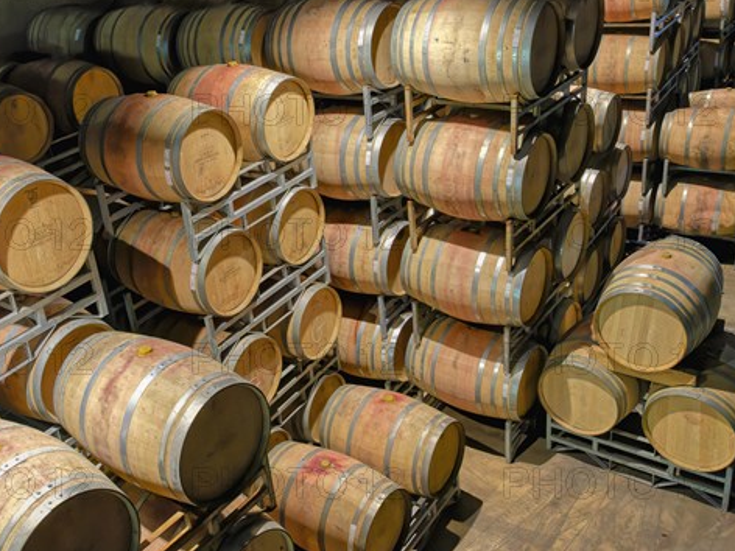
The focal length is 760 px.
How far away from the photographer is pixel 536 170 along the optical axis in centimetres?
571

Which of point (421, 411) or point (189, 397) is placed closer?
point (189, 397)

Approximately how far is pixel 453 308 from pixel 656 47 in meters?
4.49

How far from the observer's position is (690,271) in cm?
569

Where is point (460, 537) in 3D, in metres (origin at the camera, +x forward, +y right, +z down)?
(5.92, 0.72, 2.04)

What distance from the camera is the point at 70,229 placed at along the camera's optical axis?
4209 mm

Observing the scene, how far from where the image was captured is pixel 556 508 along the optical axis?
6.12 metres

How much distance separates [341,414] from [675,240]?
2988 millimetres

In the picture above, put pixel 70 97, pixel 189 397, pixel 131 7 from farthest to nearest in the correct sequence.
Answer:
pixel 131 7 > pixel 70 97 > pixel 189 397

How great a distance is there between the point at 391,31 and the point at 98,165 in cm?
247

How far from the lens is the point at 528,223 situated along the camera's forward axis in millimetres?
6208

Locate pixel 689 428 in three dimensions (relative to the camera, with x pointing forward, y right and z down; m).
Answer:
(5.77, 2.41, 1.15)

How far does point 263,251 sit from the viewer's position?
593 cm

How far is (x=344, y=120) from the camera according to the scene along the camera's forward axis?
6.31m

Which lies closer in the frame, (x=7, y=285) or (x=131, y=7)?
(x=7, y=285)

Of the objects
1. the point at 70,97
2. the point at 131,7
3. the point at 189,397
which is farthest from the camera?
the point at 131,7

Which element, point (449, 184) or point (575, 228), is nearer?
point (449, 184)

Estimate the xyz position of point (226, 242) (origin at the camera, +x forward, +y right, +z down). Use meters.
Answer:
(5.20, -0.97, -0.23)

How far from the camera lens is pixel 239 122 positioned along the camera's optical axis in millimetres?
5421

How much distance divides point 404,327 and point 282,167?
6.28 feet

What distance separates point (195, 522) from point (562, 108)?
4371 mm

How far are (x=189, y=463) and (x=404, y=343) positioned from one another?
3.33 metres

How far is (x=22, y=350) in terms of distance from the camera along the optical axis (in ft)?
14.8
